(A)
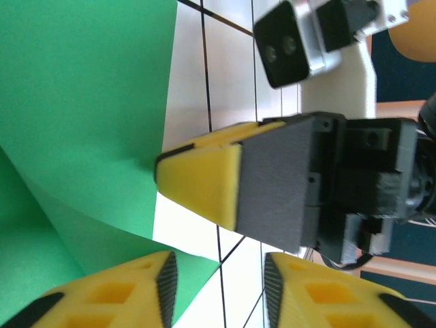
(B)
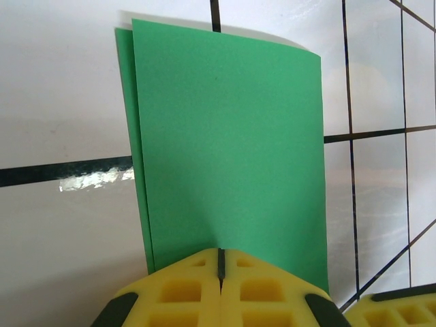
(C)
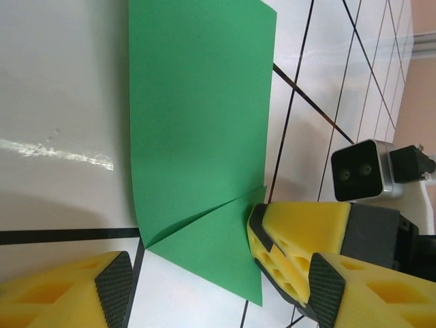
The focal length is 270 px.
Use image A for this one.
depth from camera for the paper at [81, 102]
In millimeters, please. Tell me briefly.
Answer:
113 mm.
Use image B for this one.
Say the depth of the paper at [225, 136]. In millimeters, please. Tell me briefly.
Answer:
The depth is 99 mm.
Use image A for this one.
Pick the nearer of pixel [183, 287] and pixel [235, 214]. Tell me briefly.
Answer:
I'd say pixel [235, 214].
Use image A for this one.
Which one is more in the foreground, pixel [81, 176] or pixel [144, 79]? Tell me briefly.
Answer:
The nearer one is pixel [81, 176].
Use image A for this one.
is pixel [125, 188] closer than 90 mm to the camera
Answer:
no
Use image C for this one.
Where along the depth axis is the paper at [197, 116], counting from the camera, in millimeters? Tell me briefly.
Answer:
I'd say 120 mm.
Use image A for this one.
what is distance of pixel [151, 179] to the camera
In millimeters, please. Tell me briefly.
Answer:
152 mm from the camera.
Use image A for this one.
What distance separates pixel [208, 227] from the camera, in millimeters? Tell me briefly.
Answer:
212 mm.
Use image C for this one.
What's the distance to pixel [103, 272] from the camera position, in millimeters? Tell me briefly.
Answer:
That's 75 mm.
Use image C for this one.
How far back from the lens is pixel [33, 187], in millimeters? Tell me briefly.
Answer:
I'd say 76 mm.
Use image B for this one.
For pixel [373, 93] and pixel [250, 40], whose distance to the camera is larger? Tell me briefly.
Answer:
My answer is pixel [373, 93].
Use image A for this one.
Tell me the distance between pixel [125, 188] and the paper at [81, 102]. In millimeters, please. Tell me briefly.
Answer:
That's roughly 46 mm.
